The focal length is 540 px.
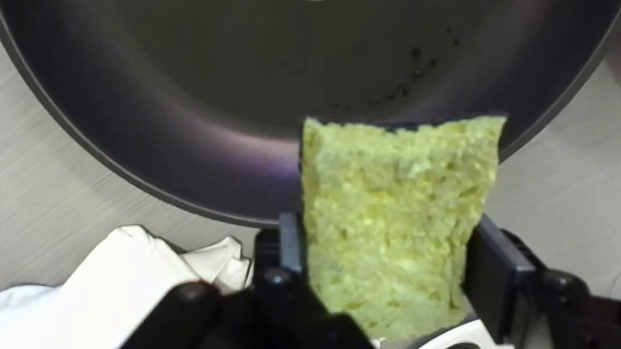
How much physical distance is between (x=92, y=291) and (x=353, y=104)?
230 millimetres

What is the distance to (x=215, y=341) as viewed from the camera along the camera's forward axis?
113 millimetres

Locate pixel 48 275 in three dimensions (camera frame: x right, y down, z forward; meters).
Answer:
(-0.199, 0.076, 0.401)

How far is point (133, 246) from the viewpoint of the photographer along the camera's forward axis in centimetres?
38.4

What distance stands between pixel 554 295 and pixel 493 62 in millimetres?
246

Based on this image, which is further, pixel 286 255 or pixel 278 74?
pixel 278 74

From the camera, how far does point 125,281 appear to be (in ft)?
1.276

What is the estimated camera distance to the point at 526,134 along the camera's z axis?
308 mm

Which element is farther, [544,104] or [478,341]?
[478,341]

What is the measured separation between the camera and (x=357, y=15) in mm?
322

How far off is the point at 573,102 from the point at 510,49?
7.4 cm

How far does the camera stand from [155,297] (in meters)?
0.397

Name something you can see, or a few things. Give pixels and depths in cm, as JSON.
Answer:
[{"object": "sponge", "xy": [402, 201], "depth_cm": 14.6}, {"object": "pan", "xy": [262, 50], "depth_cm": 32.6}]

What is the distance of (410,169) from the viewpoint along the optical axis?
141 mm

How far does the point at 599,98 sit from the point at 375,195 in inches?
11.65

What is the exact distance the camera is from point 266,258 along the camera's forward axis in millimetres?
138

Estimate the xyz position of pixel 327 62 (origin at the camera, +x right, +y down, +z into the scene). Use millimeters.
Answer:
(10, -68, 334)

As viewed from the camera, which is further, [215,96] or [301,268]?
[215,96]
